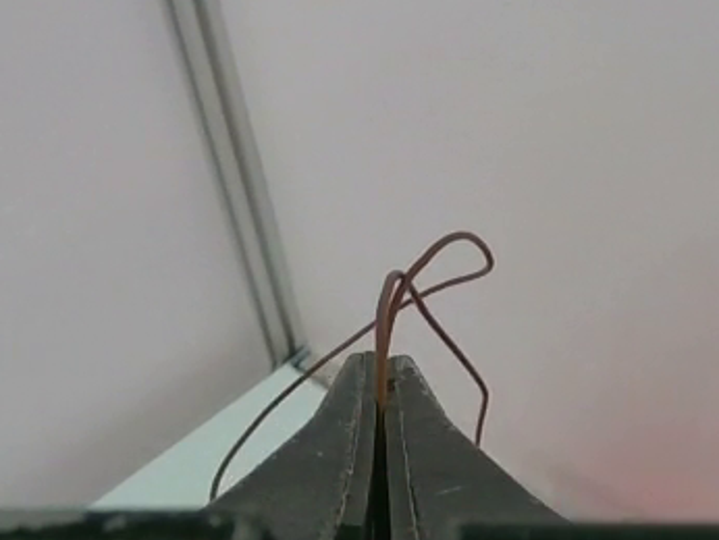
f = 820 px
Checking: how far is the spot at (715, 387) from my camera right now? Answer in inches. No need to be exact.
I'd estimate 16 in.
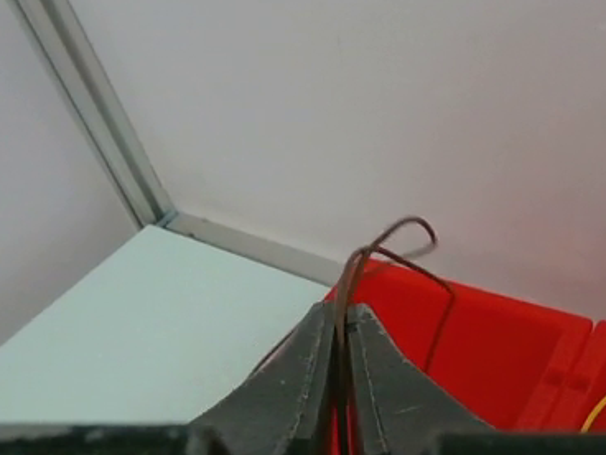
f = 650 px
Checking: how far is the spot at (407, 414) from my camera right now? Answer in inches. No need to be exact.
I'd estimate 3 in.
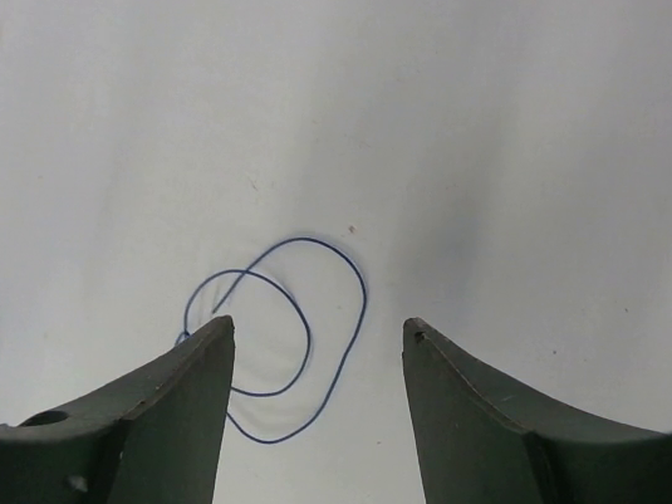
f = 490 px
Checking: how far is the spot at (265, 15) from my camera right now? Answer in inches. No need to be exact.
I'd estimate 12 in.
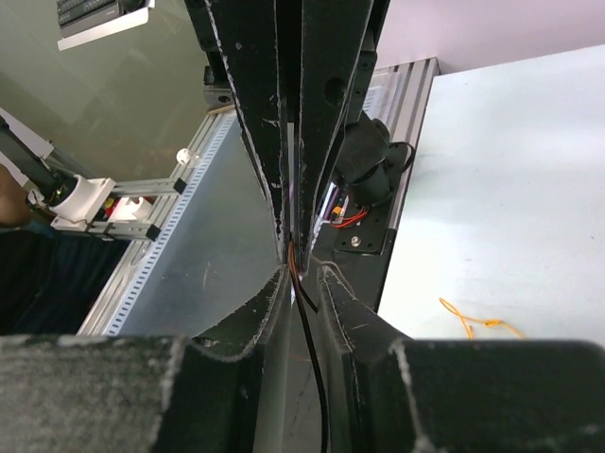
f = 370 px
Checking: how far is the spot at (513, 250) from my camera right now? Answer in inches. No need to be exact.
I'd estimate 17 in.
